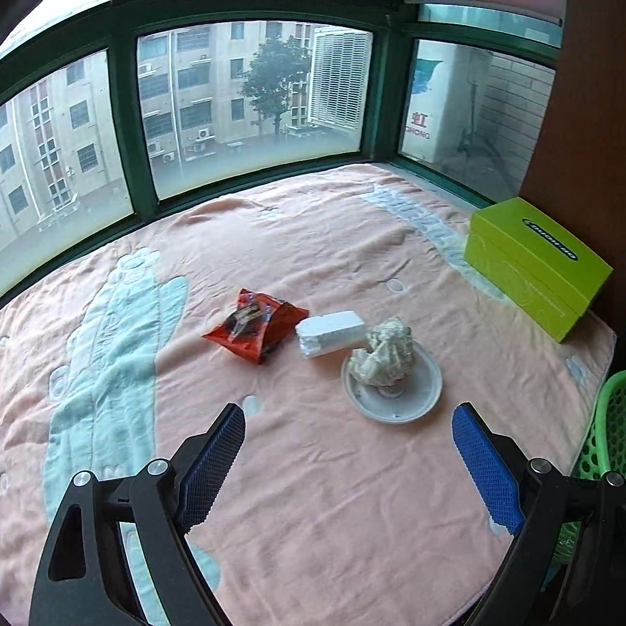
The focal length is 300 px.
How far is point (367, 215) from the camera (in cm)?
50.8
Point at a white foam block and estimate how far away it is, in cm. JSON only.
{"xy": [335, 331], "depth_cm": 26.5}
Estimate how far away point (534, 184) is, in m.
0.388
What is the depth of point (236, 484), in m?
0.211
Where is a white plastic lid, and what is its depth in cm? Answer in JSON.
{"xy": [407, 400], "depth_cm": 27.2}
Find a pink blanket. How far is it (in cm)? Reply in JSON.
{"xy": [340, 516], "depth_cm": 20.2}
